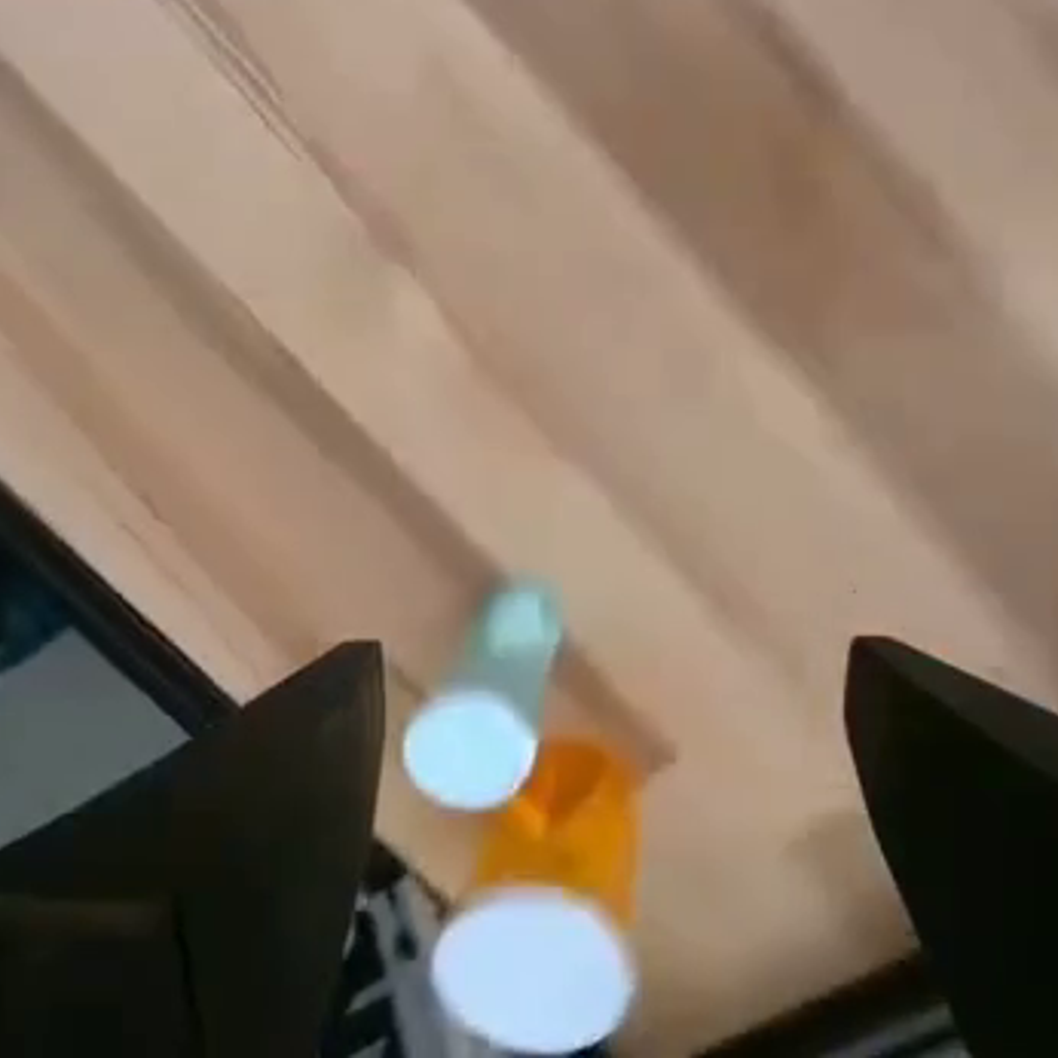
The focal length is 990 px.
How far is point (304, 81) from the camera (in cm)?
22.1
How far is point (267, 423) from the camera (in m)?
0.257
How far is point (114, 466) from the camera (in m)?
0.273
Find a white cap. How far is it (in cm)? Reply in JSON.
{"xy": [530, 952], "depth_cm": 22.1}
